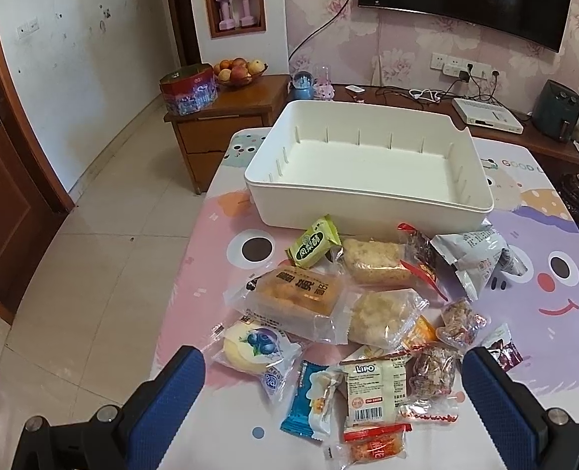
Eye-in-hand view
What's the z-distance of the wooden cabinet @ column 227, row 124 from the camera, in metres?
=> 1.229m.
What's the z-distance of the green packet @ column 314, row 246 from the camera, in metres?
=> 0.367m.
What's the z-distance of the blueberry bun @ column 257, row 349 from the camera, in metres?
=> 0.285m.
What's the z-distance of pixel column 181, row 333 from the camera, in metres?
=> 0.345m.
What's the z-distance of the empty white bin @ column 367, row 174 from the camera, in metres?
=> 0.495m.
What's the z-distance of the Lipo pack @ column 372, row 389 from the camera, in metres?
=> 0.248m.
